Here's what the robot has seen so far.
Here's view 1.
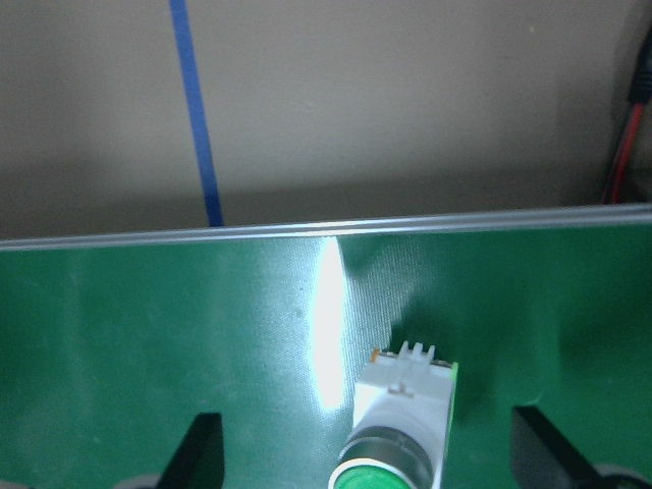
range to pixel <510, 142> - 21 cm
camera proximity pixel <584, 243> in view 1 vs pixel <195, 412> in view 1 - pixel <584, 243> in view 1
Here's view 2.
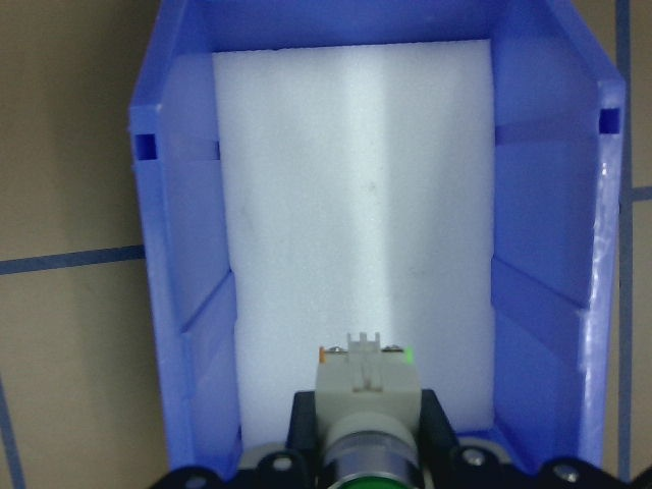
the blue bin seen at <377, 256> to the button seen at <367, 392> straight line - 20 cm
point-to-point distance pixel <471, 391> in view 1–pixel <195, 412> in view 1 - 13 cm
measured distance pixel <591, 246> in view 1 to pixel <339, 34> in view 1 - 15 cm
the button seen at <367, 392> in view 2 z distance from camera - 14 cm
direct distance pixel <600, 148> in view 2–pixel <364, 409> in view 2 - 16 cm
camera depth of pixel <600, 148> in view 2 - 22 cm
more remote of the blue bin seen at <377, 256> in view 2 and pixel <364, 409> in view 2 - the blue bin seen at <377, 256> in view 2
